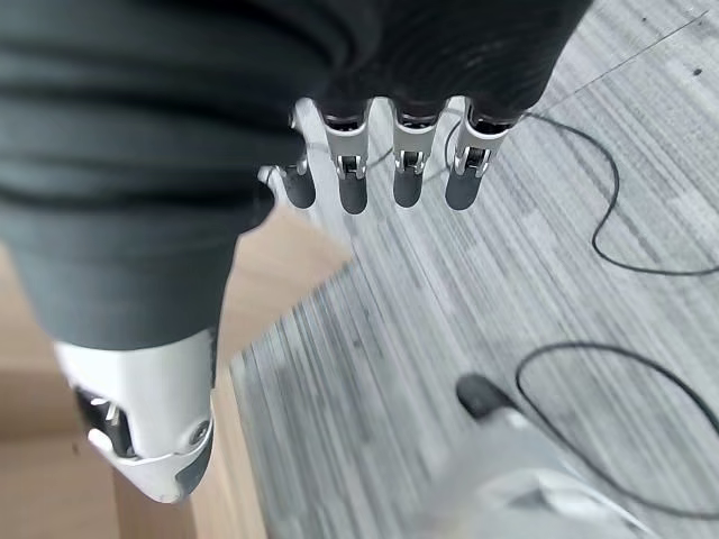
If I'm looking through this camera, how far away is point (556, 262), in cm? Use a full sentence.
The camera is separated from point (556, 262) by 61.3 cm.

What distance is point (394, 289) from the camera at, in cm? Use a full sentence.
Measured from the camera, point (394, 289) is 74.1 cm away.

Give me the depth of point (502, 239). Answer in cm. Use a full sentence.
In camera coordinates, point (502, 239) has a depth of 66.3 cm.

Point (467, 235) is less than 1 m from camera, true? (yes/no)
yes

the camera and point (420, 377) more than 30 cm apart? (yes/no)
yes

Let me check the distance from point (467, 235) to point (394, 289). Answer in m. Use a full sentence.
The distance of point (467, 235) from point (394, 289) is about 0.179 m.

